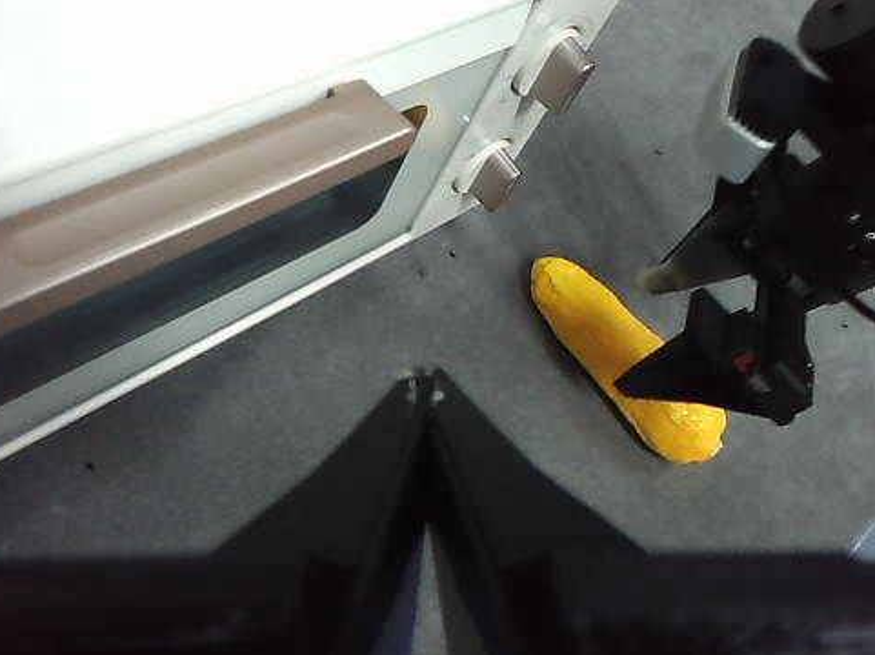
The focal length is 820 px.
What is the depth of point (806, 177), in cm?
33.6
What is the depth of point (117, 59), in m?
0.218
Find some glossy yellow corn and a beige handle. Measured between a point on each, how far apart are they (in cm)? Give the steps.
Glossy yellow corn: at (590, 321), depth ≈ 44.5 cm
Beige handle: at (0, 275), depth ≈ 18.8 cm
Difference across the image ≈ 18.9 cm
Depth difference = 44.5 − 18.8 = 25.7 cm
Straight-line distance = √(difference across the image² + depth difference²) = √(18.9² + 25.7²) = 31.9 cm
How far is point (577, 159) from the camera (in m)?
0.556
